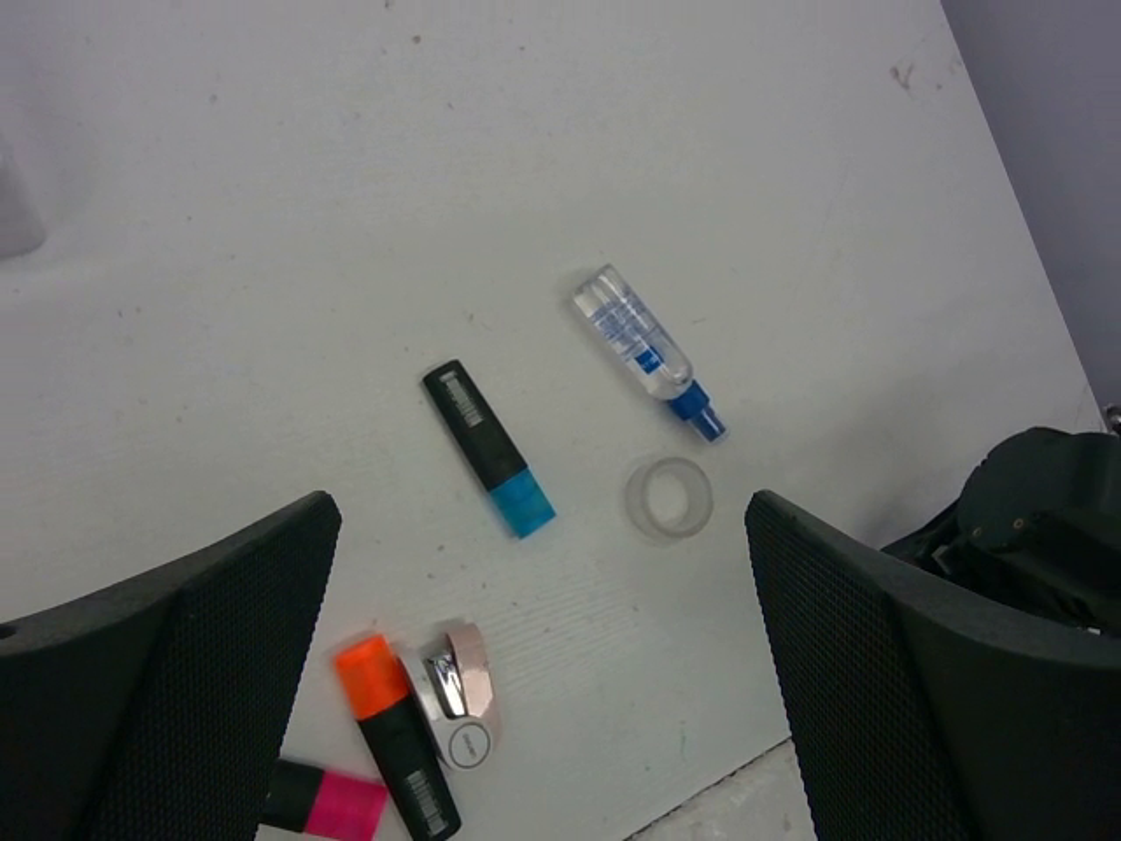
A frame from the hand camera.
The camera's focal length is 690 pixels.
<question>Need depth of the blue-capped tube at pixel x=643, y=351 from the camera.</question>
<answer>41.2 centimeters from the camera.</answer>
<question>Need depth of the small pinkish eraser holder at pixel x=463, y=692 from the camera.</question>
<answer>33.6 centimeters from the camera.</answer>
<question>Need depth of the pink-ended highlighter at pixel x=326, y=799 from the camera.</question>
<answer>31.2 centimeters from the camera.</answer>
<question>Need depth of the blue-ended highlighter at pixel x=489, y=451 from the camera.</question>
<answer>37.5 centimeters from the camera.</answer>
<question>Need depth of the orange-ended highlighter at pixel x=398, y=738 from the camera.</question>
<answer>32.9 centimeters from the camera.</answer>
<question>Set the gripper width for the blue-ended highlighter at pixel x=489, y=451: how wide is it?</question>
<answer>It measures about 2.6 centimeters.</answer>
